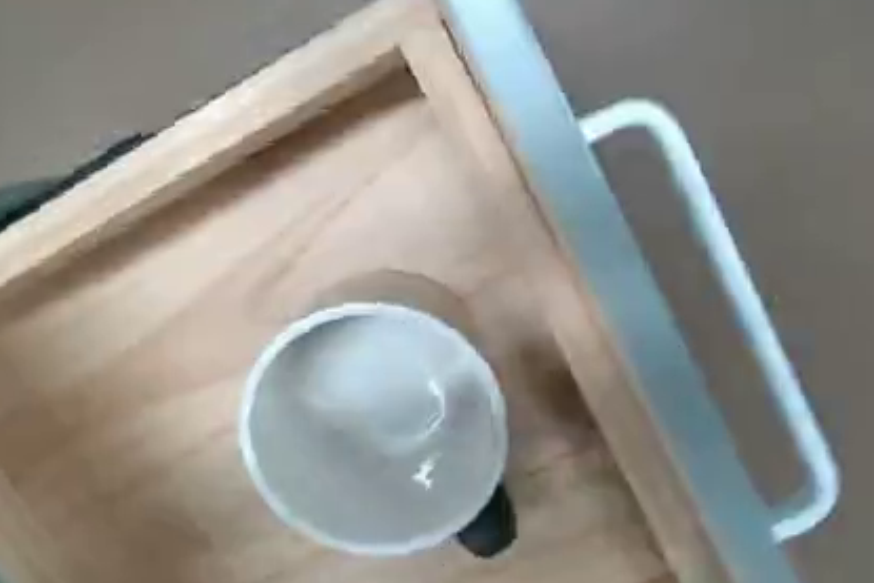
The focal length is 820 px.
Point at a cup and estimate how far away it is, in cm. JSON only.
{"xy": [371, 426], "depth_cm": 36.9}
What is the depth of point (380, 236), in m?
0.353
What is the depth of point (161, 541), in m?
0.403
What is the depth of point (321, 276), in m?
0.359
